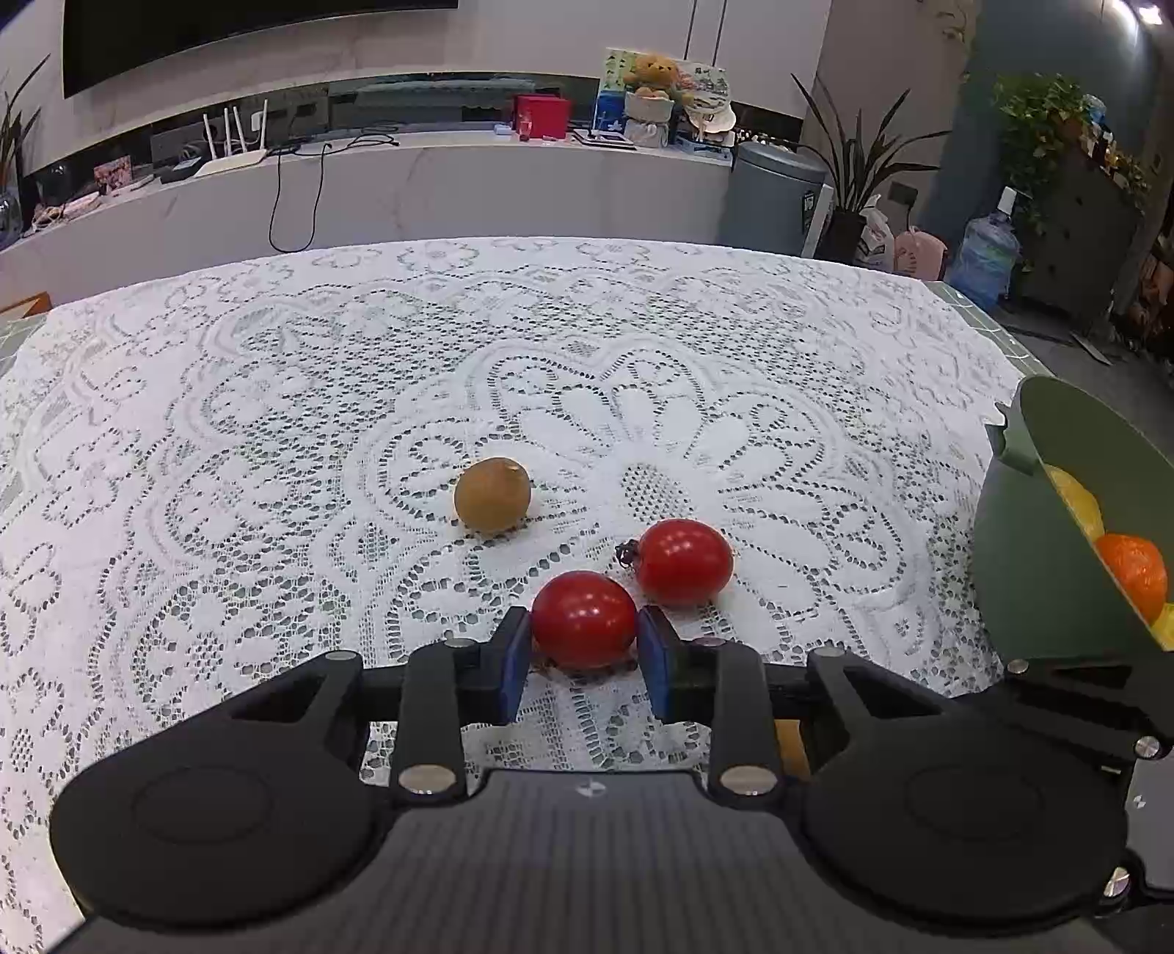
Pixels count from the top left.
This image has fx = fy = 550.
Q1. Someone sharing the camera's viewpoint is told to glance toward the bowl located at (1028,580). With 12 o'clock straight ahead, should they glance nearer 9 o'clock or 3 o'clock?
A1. 3 o'clock

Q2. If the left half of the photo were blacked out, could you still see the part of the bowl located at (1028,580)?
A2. yes

